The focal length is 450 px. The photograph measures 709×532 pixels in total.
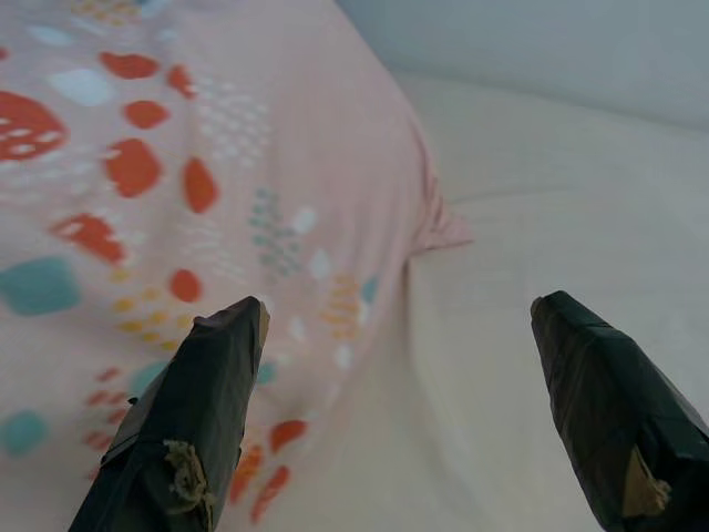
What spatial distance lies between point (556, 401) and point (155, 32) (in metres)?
0.30

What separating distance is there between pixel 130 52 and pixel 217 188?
0.301 ft

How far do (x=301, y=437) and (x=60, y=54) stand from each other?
10.73 inches

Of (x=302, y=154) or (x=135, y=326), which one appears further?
(x=302, y=154)

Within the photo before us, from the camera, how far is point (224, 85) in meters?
0.28

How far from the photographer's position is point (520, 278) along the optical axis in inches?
18.77

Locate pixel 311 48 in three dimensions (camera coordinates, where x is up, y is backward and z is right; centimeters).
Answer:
(18.0, -38.3, -3.9)

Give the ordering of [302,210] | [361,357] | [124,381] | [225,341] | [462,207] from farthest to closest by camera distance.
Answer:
1. [462,207]
2. [361,357]
3. [302,210]
4. [124,381]
5. [225,341]

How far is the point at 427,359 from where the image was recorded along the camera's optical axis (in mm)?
407

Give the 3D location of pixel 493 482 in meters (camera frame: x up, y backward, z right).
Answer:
(-0.172, -0.338, 0.104)

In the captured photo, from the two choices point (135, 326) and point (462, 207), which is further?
point (462, 207)

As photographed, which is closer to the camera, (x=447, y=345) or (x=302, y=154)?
(x=302, y=154)

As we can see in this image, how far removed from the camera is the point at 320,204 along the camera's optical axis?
32.9cm

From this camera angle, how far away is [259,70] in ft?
1.03

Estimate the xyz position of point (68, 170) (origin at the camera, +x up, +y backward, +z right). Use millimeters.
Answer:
(38, -192, -125)

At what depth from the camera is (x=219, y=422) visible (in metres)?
0.07

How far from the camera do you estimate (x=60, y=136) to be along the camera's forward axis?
0.20 meters

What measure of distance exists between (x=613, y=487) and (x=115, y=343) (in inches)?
7.65

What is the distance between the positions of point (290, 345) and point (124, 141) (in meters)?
0.15

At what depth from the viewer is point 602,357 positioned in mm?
77

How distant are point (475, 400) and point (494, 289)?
12.9 cm

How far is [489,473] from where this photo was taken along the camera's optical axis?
13.46 inches

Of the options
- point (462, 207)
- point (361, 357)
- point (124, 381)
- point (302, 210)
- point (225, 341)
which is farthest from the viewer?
point (462, 207)
